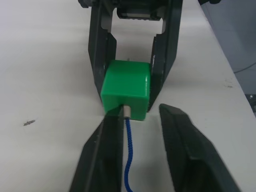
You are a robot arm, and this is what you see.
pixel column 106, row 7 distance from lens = 10.8 cm
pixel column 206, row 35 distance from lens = 18.1 cm
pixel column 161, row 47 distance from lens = 9.8 cm
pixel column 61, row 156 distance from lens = 10.2 cm
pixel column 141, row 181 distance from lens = 9.4 cm
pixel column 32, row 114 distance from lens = 11.9 cm
